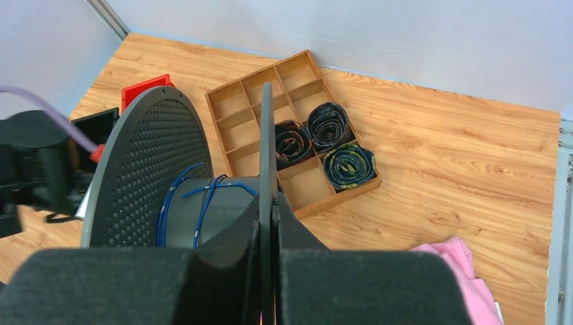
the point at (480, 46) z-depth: 50 cm
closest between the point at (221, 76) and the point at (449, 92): The point at (449, 92)
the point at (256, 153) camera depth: 63 cm
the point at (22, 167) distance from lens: 29 cm
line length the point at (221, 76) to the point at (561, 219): 75 cm
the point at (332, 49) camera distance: 64 cm
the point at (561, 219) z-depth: 49 cm
